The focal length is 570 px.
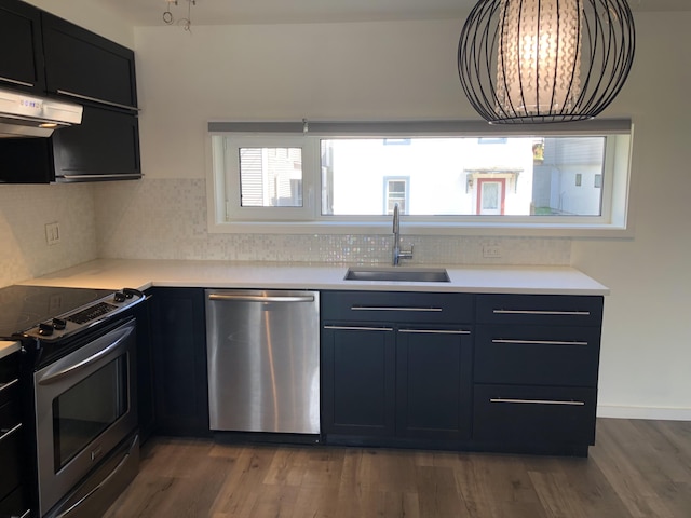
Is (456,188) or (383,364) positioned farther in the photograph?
(456,188)

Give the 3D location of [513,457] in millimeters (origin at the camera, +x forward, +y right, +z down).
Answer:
(2951, 875, 1032)

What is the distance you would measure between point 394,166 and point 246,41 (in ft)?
3.76

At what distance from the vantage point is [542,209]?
3.49 meters

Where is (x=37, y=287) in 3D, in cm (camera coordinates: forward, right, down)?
(272, -148, 14)

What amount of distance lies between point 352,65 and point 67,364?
7.18 ft

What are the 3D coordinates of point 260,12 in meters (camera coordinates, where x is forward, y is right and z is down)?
(3.06, -0.46, -1.33)

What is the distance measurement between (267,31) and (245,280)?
1473mm

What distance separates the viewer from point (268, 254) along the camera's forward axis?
3.51m

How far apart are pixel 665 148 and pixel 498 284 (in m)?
1.31

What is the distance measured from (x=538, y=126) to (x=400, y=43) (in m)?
0.92

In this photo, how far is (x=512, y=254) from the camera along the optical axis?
3383 mm

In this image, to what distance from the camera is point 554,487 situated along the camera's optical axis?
8.75ft

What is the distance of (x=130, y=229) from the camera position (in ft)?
11.7

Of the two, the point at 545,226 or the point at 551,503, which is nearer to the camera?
the point at 551,503

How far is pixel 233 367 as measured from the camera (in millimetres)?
2986

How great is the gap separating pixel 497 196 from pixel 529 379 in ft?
3.86

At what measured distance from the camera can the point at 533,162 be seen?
3.44m

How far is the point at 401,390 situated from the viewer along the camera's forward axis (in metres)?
2.93

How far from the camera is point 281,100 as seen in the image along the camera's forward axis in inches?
132

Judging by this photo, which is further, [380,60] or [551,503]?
[380,60]
